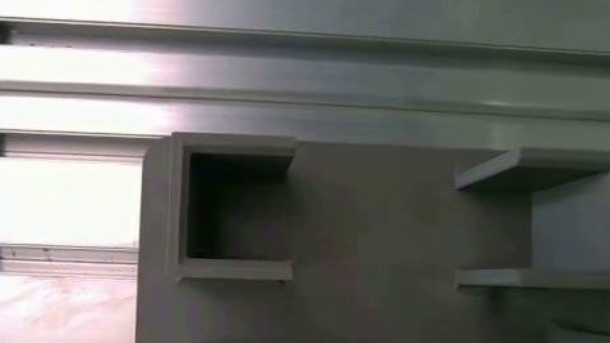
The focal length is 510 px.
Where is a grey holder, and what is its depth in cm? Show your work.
Position in the image: (579, 191)
Edge pixels: (544, 150), (544, 286)
Size in the image = 286 - 150 = 136 px
True size ≈ 3.8 cm
Depth = focal length * true size / size in the image = 510 * 3.8 / 136 = 14.2 cm
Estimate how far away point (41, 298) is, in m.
0.177
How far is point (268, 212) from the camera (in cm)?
17.4
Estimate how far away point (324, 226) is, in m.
0.175
